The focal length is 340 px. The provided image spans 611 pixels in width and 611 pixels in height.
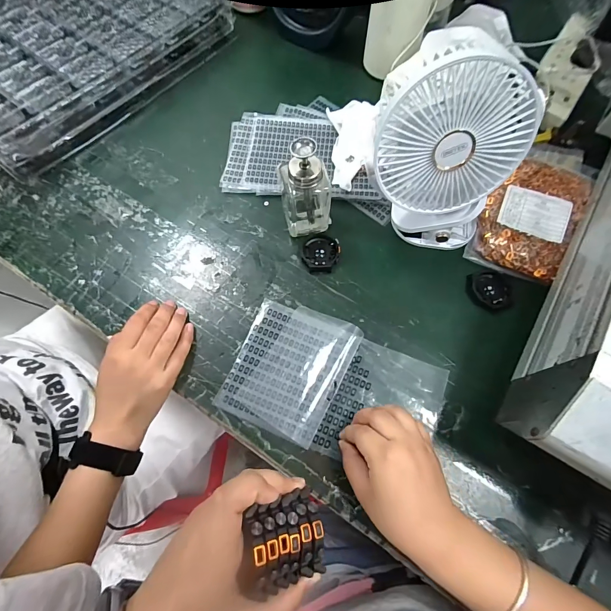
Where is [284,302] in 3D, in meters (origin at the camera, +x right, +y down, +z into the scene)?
(-0.025, -0.004, 0.410)

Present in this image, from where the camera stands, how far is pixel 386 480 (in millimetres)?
269

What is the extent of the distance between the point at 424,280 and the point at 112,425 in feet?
1.272

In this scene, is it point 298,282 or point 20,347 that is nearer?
point 298,282

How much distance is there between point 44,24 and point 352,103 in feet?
1.602

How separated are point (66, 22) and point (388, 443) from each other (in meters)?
0.746

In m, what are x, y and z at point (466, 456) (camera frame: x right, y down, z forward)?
(0.166, 0.156, 0.340)

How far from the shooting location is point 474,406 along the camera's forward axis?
355 mm

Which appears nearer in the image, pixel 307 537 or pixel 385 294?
pixel 307 537

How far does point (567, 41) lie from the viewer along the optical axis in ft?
1.795

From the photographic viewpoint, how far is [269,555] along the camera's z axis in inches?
8.32

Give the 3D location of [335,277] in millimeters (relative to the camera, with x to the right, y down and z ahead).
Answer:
(38, -34, 422)

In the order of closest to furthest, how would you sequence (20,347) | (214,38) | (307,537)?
(307,537), (20,347), (214,38)

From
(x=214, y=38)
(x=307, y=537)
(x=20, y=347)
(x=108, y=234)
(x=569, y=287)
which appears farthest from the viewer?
(x=214, y=38)

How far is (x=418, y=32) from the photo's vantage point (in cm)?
50.1

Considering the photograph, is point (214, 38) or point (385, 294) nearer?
point (385, 294)

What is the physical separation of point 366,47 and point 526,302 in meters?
0.465

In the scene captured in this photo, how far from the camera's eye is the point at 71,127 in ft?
1.646

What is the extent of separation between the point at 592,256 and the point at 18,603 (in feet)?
1.785

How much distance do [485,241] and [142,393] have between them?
0.441 m

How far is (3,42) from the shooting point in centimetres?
51.7

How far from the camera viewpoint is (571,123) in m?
0.499

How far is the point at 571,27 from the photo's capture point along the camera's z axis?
555mm
